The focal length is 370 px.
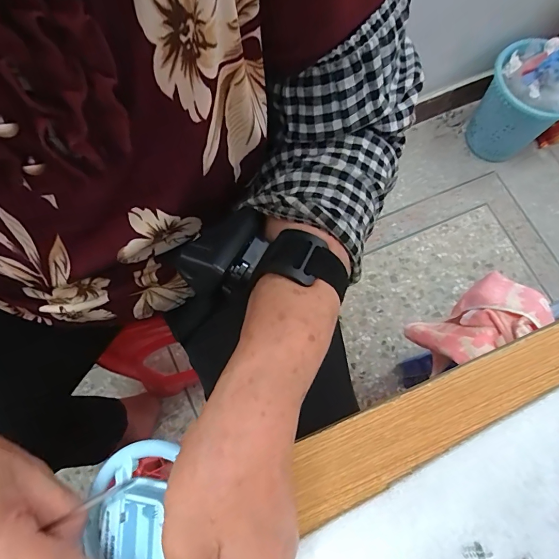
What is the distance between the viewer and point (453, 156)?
54.25 inches

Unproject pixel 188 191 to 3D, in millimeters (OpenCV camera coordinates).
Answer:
(-57, -55, 242)

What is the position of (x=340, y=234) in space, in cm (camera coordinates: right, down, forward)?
(3.9, -2.7, 23.7)

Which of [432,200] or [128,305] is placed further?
[432,200]

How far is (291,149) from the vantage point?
279 mm

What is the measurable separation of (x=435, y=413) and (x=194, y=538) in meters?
0.18

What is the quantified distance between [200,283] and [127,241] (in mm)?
69

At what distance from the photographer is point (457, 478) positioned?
225mm

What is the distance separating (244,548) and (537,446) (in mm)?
206

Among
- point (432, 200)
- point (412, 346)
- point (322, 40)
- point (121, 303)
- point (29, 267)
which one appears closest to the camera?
point (322, 40)

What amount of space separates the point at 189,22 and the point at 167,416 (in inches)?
36.39

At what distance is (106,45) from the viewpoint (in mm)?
166

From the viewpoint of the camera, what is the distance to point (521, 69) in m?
1.15

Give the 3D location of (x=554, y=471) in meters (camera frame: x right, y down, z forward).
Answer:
(0.180, 0.127, 0.228)

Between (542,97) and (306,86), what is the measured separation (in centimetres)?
123.2

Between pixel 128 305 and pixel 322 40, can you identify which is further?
pixel 128 305

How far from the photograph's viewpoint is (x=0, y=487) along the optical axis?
0.533ft

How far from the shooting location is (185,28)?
6.89 inches

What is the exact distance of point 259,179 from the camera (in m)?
0.30

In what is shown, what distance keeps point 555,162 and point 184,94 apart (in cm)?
165.0

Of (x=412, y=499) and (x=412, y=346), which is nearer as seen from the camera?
(x=412, y=499)

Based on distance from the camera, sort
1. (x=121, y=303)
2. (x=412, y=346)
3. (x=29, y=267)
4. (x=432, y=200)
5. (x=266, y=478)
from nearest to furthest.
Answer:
(x=266, y=478) → (x=29, y=267) → (x=121, y=303) → (x=412, y=346) → (x=432, y=200)

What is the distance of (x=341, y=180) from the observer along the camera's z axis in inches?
9.86
